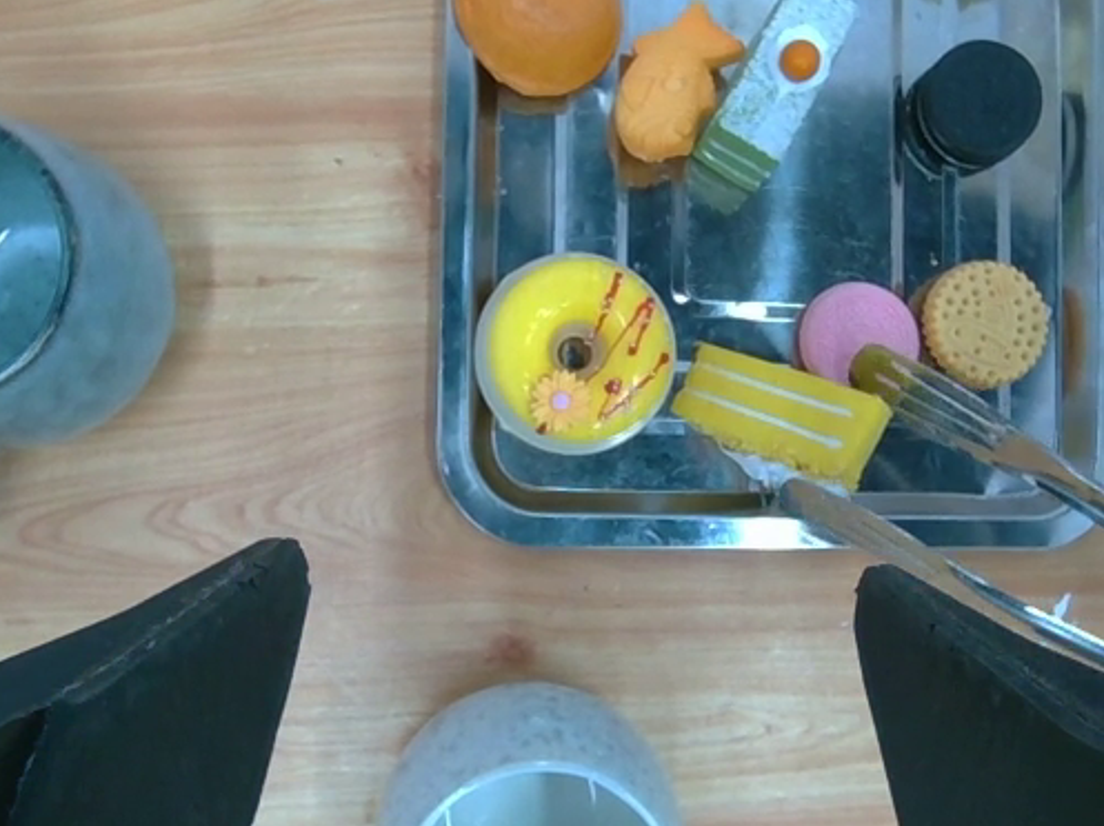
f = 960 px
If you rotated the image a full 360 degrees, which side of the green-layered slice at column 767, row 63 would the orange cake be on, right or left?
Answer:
left
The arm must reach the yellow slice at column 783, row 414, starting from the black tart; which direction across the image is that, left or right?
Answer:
left
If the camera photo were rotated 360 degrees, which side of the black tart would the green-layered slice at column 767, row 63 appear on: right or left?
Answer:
left
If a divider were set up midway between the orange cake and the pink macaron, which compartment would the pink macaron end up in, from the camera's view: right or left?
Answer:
right
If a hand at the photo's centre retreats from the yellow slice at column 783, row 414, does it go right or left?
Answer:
left
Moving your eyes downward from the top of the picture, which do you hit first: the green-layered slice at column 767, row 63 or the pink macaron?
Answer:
the green-layered slice
